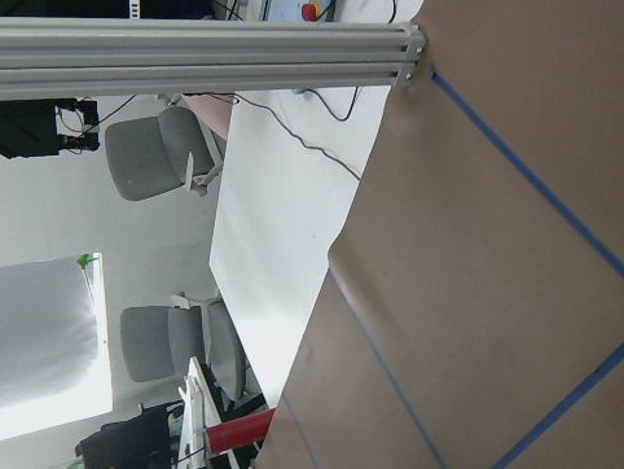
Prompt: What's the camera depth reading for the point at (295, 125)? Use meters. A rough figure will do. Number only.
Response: 1.2

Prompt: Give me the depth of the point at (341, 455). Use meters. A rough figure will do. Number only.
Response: 1.0

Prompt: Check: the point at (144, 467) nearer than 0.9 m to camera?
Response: No

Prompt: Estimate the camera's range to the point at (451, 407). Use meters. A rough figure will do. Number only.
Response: 0.7

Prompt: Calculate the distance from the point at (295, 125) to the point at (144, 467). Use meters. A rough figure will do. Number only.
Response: 1.6

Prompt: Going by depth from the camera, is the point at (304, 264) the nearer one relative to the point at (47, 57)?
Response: No

